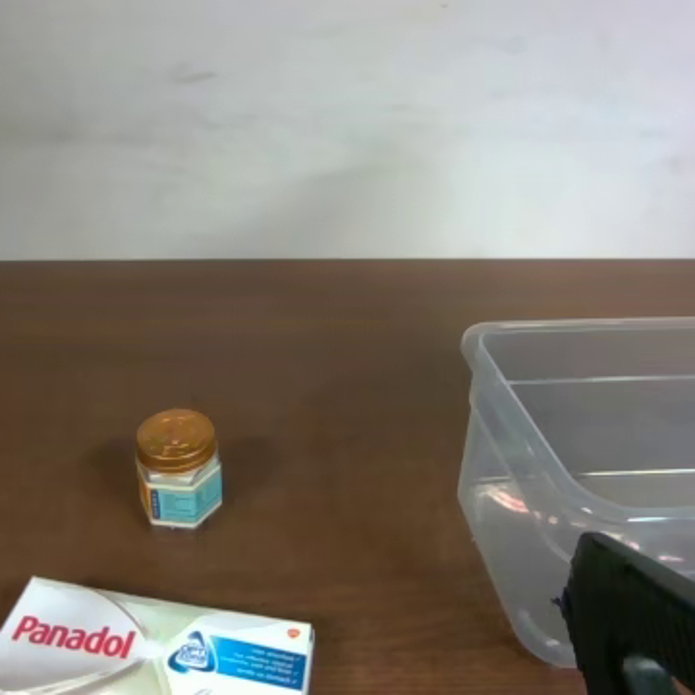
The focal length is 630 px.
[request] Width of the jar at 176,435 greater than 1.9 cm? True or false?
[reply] True.
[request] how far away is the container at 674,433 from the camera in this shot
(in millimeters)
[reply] 351 mm.
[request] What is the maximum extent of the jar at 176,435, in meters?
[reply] 0.060 m.
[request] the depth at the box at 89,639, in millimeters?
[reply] 238 mm.
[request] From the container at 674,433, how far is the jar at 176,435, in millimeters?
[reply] 278 mm.
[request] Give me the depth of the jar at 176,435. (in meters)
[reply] 0.309 m.
